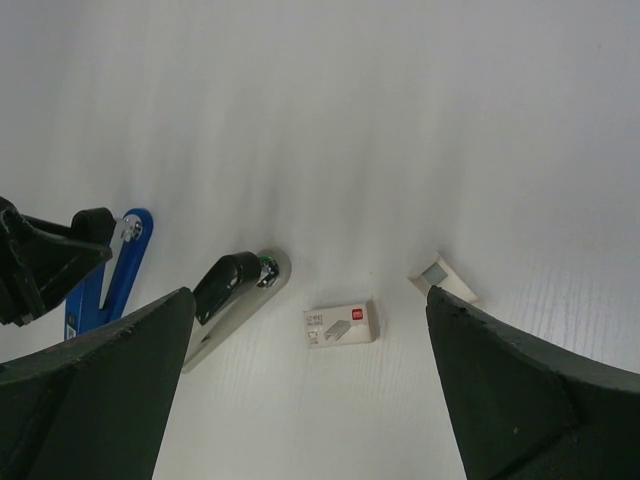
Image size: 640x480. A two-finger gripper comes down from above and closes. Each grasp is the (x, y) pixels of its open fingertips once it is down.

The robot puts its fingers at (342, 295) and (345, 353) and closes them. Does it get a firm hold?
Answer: Yes

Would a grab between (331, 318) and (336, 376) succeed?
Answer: No

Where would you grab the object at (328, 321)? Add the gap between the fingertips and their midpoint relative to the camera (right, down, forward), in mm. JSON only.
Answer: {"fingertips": [[336, 292], [346, 356]], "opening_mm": 52, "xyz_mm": [18, 66, 318]}

